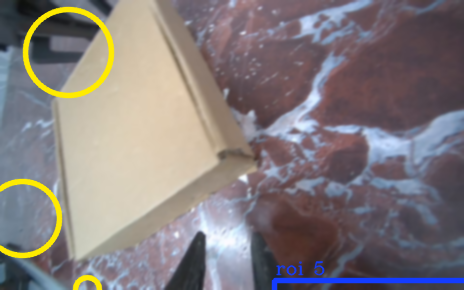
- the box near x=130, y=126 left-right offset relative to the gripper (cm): left by 6
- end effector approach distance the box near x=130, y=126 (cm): 4
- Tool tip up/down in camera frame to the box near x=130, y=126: up
